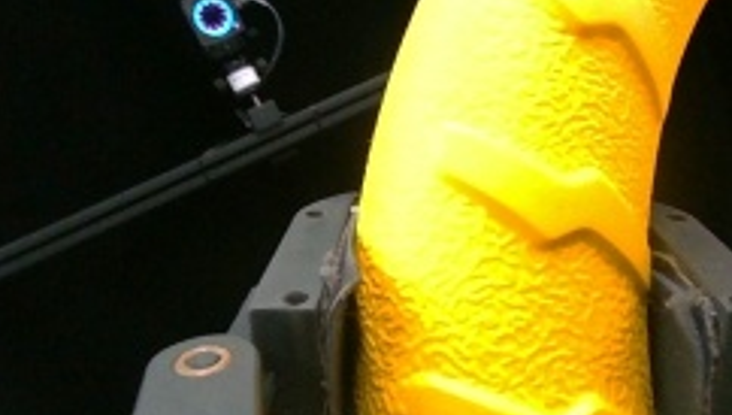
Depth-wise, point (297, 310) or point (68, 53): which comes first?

point (297, 310)

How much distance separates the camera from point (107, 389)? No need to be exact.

42 inches

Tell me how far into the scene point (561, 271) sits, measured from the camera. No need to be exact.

3 inches

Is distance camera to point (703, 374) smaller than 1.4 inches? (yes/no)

no

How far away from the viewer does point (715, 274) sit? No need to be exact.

3 inches

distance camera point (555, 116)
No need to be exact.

3 inches

